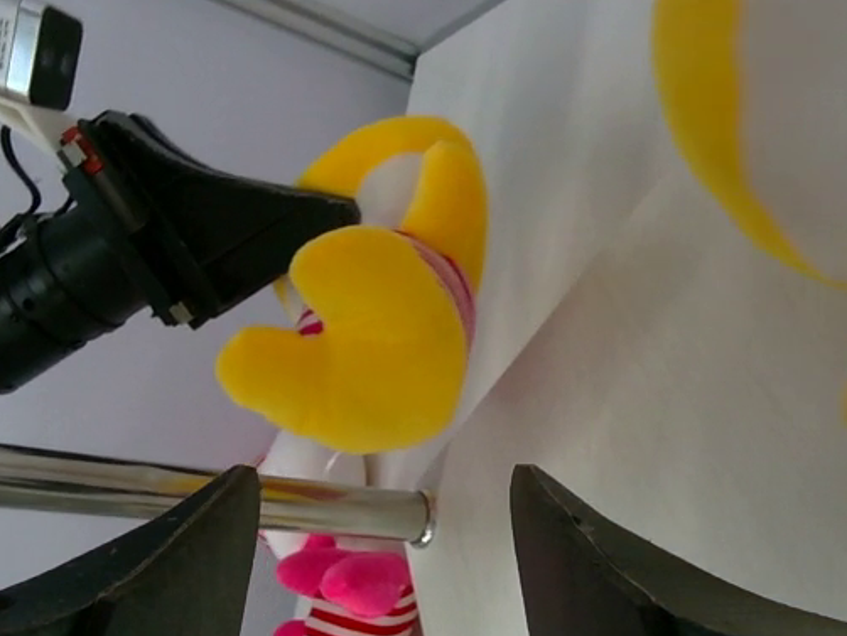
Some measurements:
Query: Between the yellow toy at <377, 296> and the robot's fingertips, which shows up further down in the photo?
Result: The robot's fingertips.
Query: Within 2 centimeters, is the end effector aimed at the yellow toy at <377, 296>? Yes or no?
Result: No.
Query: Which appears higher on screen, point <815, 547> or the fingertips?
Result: The fingertips.
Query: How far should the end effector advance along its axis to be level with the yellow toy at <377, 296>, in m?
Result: 0.093
